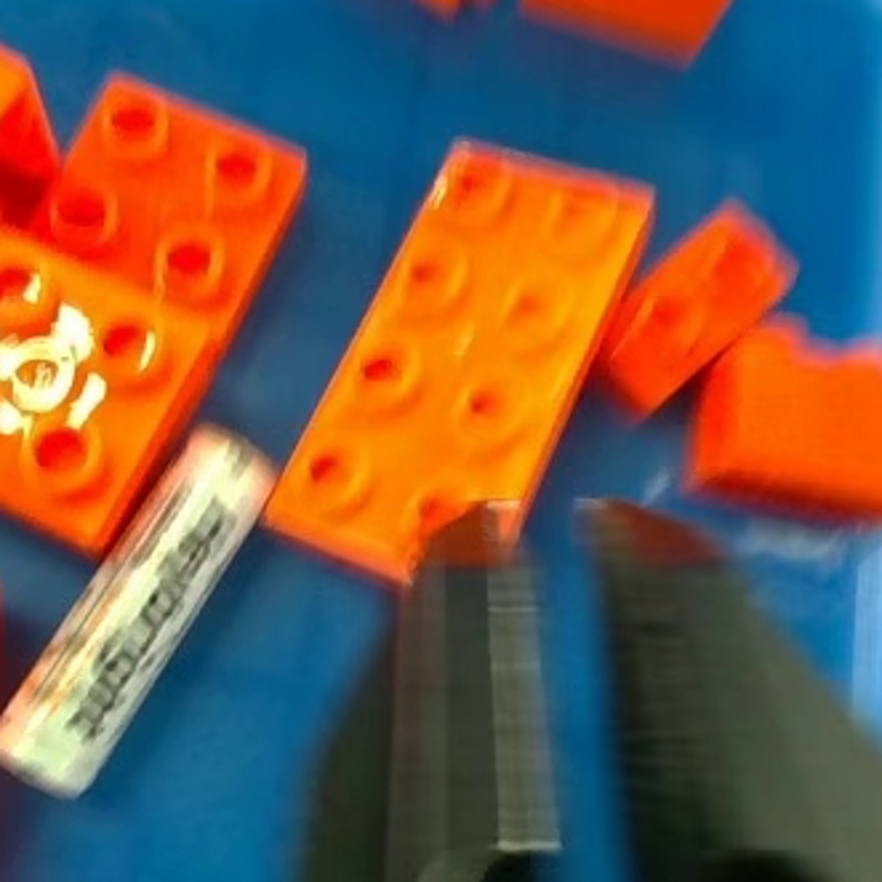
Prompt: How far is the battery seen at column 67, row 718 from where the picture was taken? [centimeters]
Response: 12.5

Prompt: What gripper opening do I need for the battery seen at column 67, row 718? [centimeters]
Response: 1.3

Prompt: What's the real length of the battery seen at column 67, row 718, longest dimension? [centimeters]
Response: 5.0

